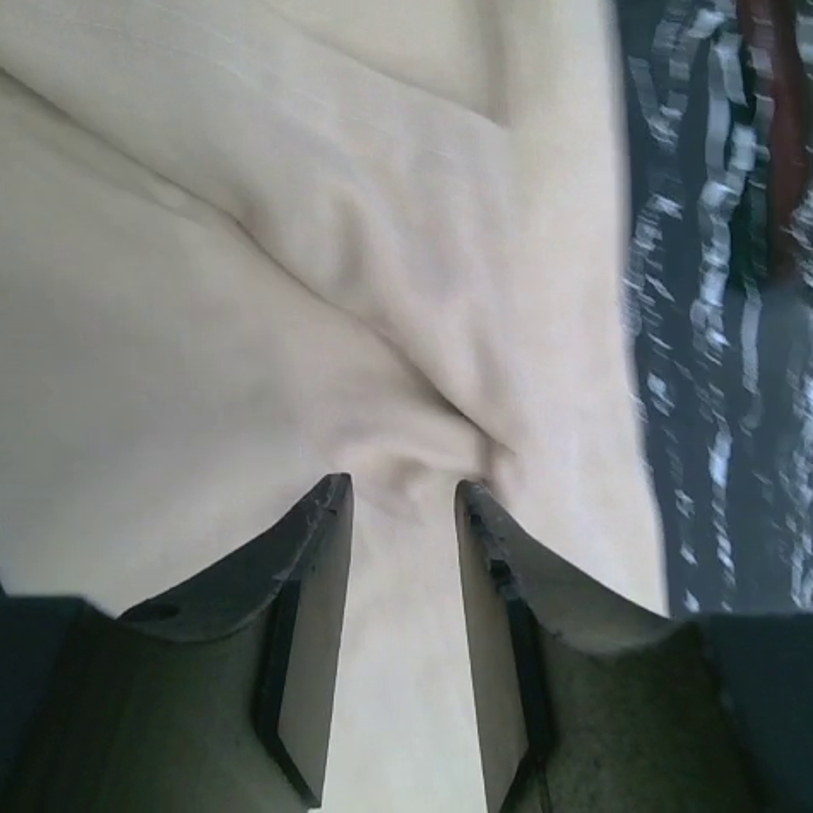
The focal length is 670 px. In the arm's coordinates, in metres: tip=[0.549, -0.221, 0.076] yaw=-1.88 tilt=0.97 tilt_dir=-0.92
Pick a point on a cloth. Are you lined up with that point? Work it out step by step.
Cloth: at (206, 252)
Where the gripper would land if lowered straight down: (288, 459)
Error right in the picture ≈ -0.024 m
Error up in the picture ≈ 0.055 m
Picture right, in the arm's axes = (cos(yaw), sin(yaw)) = (cos(-1.88), sin(-1.88)) = (-0.304, -0.953)
Picture up, in the arm's axes = (-sin(yaw), cos(yaw)) = (0.953, -0.304)
Move = error right · picture right + error up · picture up = -0.024 · (-0.304, -0.953) + 0.055 · (0.953, -0.304) = (0.060, 0.006) m
Goal = tip + move = (0.549, -0.221) + (0.060, 0.006) = (0.609, -0.215) m
Distance to move = √(0.060² + 0.006²) = 0.060 m
Lined up (within 0.02 m)? 0.060 ≥ 0.02, so no
